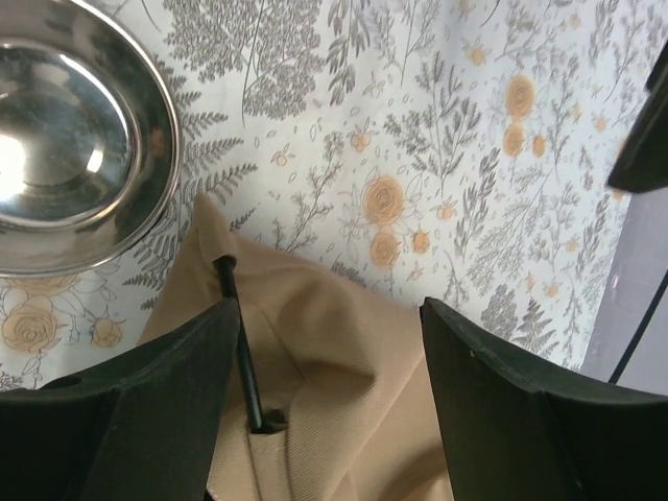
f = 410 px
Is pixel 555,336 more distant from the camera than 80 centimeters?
No.
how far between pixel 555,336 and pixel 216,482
45.2 centimeters.
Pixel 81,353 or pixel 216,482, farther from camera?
Pixel 81,353.
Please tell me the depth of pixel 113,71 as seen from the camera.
22.3 centimeters.
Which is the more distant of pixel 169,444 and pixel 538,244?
Pixel 538,244.
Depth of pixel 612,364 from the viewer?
51.9 centimeters.
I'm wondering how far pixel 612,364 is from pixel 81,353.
58.3 centimeters.
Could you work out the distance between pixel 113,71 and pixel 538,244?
41.5 centimeters.
